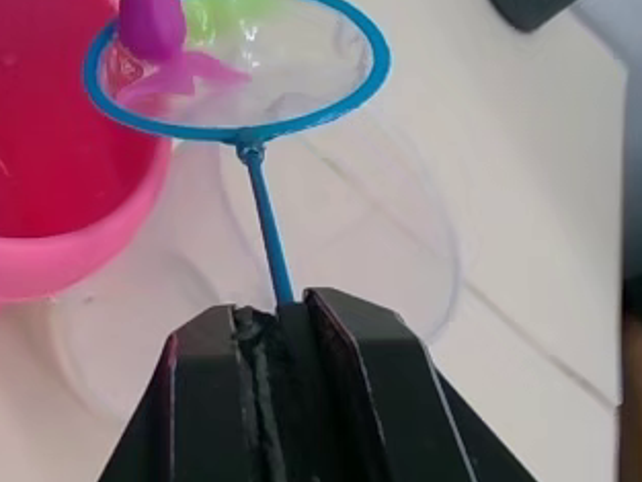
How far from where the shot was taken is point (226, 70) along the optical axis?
0.21 m

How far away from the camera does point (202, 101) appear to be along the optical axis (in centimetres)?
20.5

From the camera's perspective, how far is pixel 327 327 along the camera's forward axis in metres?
0.08

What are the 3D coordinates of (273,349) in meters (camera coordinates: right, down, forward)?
(-0.005, 0.011, 0.082)

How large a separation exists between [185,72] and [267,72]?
21 millimetres

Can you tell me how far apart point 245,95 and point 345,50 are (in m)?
0.03

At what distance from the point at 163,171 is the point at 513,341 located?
0.961ft

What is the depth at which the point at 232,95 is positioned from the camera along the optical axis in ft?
0.67

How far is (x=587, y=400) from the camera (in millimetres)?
486

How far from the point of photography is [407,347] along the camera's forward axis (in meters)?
0.07

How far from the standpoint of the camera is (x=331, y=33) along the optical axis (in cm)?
21.7

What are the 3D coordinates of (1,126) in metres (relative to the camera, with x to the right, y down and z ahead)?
(-0.107, -0.039, 0.262)

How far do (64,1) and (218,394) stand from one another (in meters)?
0.19

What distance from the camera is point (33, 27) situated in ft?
0.77

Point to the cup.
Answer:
(355, 238)
